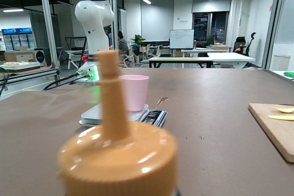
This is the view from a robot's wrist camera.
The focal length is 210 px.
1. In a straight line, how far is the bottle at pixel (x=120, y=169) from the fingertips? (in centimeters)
8.5 centimeters
